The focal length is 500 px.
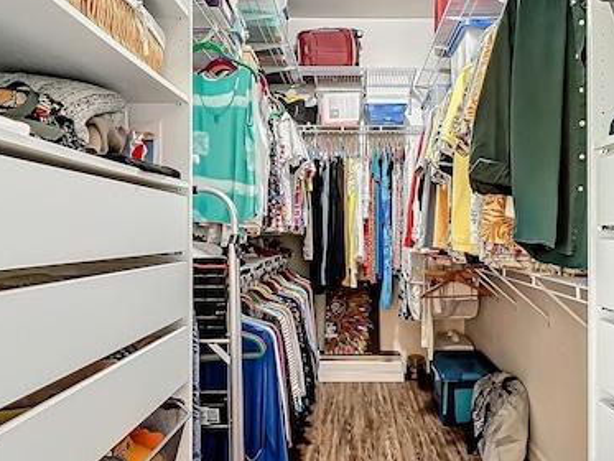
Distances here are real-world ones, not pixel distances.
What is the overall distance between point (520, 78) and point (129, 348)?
1.12 m

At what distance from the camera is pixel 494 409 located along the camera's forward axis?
2.36 m

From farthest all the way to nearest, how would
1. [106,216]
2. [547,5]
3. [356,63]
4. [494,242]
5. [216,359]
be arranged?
1. [356,63]
2. [216,359]
3. [494,242]
4. [547,5]
5. [106,216]

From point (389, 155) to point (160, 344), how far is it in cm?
279

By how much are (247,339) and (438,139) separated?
1102mm

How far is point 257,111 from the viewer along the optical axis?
195cm

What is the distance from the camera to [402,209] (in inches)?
139

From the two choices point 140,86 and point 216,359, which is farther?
point 216,359

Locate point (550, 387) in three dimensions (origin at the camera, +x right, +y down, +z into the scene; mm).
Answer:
(1089, 701, 2098)

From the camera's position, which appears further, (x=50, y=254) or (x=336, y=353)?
(x=336, y=353)

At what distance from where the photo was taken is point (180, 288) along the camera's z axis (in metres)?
1.29

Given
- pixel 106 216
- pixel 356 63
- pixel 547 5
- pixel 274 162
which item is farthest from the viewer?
pixel 356 63

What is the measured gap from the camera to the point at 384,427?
9.46 ft

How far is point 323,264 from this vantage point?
11.7 ft

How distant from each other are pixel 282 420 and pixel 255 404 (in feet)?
0.47

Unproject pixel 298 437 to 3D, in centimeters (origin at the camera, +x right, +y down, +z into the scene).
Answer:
(-3, 115, 275)

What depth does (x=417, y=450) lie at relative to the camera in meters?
2.55

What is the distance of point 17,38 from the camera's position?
96 cm

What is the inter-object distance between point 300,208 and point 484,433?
1.75 metres

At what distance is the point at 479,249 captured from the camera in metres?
1.50

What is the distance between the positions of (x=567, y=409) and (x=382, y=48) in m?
2.88

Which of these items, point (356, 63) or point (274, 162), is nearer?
point (274, 162)

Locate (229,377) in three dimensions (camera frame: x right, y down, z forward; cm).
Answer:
(-25, 50, 171)
